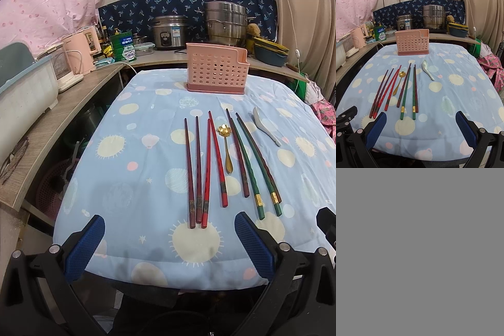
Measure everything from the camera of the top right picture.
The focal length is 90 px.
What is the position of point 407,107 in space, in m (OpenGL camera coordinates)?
(-0.036, -0.067, -0.239)

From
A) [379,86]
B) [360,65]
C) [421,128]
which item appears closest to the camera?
[421,128]

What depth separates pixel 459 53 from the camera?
1.589 feet

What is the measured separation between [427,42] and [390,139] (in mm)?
471

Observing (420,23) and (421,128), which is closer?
(421,128)

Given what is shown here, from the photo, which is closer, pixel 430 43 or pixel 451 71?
pixel 451 71

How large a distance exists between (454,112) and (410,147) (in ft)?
0.49

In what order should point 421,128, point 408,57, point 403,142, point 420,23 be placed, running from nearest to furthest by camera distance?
point 403,142 < point 421,128 < point 408,57 < point 420,23

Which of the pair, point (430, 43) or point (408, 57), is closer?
point (408, 57)

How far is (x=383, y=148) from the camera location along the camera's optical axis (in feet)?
0.51

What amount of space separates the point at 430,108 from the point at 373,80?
271 mm

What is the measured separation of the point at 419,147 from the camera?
0.520 feet

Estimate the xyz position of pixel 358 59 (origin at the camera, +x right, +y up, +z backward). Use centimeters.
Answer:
(-43.6, 18.1, -47.9)

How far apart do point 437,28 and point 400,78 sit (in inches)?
33.09

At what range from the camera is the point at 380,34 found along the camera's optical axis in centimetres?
74.2

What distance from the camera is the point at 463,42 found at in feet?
2.57

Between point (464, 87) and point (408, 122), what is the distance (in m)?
0.22

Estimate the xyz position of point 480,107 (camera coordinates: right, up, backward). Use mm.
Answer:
(195, -72, -218)

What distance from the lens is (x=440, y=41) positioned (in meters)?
0.80

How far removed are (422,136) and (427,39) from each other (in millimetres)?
446

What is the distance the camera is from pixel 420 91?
0.919ft

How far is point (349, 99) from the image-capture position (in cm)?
26.6

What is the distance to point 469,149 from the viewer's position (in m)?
0.14
